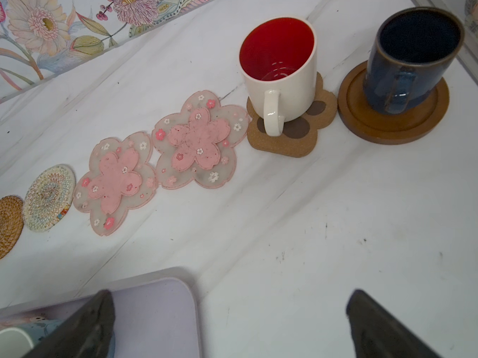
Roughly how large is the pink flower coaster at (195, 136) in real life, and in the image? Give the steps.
Real span ≈ 14.2 cm
Edge pixels: (183, 185), (211, 92)
Apparent span = √((211 − 183)² + (185 − 92)²) = 97 px
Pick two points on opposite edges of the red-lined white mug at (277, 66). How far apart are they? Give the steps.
Real span ≈ 12.4 cm
Edge pixels: (277, 135), (278, 17)
Apparent span = √((278 − 277)² + (135 − 17)²) = 118 px
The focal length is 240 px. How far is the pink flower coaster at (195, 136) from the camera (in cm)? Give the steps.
Distance from the camera = focal length × real span ÷ apparent span = 240 × 14.2 ÷ 97 = 35.1 cm
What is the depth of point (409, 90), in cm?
20.4
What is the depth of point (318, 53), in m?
0.34
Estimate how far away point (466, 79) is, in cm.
26.4
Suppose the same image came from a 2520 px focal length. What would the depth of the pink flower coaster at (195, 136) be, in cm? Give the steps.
Distance from the camera = focal length × real span ÷ apparent span = 2520 × 14.2 ÷ 97 = 368.9 cm
